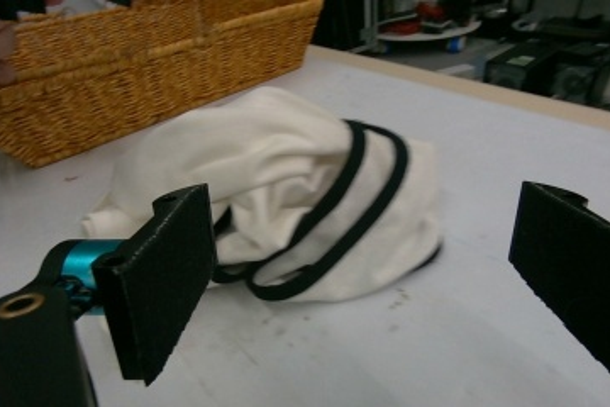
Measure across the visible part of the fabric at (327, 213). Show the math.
Actual size ~ 17.7 cm
Opposite edges: (137, 145), (435, 252)
Size in pixels = sqrt((435 - 137)**2 + (252 - 145)**2) = 317 px
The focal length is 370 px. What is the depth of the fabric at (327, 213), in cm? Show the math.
Depth = focal length * actual size / size in pixels = 370 * 17.7 / 317 = 20.7 cm
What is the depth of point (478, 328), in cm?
18.0
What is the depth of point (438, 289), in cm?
20.0
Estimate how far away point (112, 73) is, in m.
0.339
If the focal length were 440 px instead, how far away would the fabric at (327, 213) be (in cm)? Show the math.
Depth = focal length * actual size / size in pixels = 440 * 17.7 / 317 = 24.6 cm
